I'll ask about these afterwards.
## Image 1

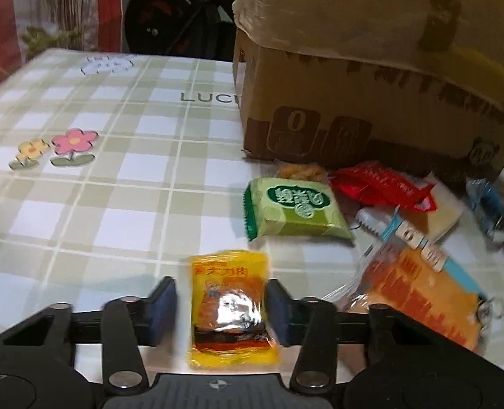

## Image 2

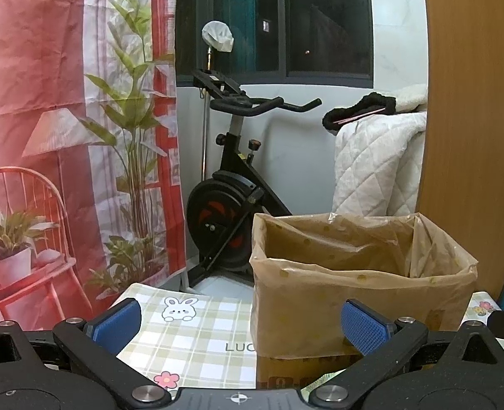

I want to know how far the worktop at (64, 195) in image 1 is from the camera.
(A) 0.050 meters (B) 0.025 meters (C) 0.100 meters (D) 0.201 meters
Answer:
D
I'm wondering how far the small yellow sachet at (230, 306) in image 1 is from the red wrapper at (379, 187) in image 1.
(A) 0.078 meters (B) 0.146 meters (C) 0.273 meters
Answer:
B
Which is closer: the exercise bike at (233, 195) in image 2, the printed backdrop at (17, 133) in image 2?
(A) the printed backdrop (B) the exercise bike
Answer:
A
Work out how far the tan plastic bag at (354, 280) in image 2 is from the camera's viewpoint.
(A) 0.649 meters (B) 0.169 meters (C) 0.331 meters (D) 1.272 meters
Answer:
C
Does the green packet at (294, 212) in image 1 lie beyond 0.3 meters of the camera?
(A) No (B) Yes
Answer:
A
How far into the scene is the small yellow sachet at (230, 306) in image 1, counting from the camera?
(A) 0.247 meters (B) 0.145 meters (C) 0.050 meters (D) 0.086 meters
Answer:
B
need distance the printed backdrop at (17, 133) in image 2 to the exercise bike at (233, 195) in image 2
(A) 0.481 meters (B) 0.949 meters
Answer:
B
